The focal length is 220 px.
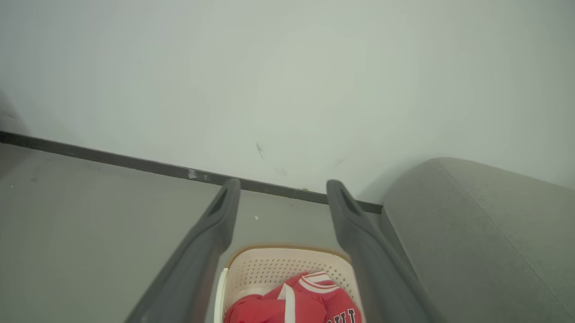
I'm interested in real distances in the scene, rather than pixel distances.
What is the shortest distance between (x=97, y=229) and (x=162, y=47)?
45.0 centimetres

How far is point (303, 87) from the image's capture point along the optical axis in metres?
0.554

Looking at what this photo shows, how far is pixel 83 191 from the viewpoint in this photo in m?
0.555

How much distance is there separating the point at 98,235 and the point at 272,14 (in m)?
0.628

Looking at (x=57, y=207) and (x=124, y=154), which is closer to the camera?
(x=57, y=207)

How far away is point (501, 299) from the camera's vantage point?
35.8 centimetres

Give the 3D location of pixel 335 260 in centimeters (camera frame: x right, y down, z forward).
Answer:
(10.5, 23.2, 47.8)

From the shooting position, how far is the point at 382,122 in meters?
0.612

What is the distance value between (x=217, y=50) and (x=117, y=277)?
53.4 centimetres

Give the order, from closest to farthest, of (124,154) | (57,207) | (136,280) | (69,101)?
(136,280), (57,207), (69,101), (124,154)

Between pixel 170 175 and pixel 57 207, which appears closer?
pixel 57 207

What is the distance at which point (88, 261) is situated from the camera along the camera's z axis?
17.27 inches

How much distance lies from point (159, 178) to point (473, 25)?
0.907 metres

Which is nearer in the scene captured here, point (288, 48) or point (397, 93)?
point (288, 48)

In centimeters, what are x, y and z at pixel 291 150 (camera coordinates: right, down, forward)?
(1.3, -1.3, 67.0)

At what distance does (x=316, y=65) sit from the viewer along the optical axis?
522mm

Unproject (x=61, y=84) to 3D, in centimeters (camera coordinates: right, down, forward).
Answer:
(-58.5, -18.3, 53.6)

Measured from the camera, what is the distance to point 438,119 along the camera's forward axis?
1.980 ft

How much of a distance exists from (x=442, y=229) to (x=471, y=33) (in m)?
0.450

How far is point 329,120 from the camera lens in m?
0.609

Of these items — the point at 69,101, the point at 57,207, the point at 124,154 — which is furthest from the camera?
the point at 124,154

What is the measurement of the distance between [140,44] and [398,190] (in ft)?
2.564

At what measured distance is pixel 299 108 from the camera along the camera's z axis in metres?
0.587
